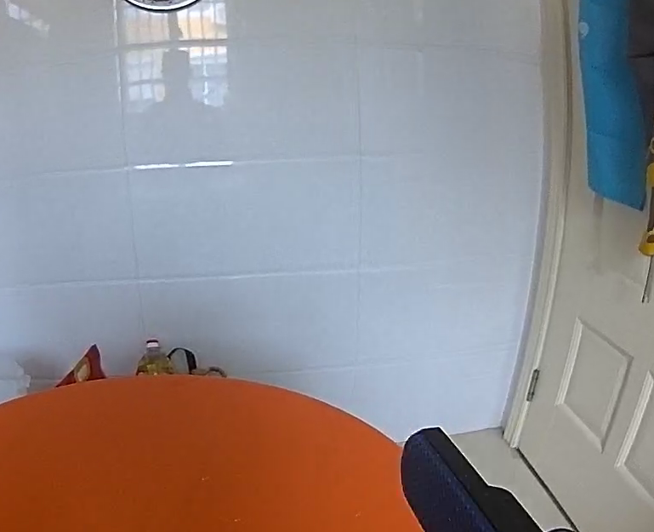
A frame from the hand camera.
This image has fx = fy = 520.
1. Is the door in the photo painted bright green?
No, the door is an off-white or cream colour.
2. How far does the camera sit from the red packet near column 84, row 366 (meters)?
About 1.16 metres
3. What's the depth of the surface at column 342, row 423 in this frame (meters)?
About 0.55 metres
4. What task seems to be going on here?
No clear task can be made out, as the view just shows part of a room with an empty-looking orange surface.
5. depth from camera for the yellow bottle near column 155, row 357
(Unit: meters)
About 1.26 metres
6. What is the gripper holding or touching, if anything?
Nothing can be seen being held or touched by a gripper in this photo.
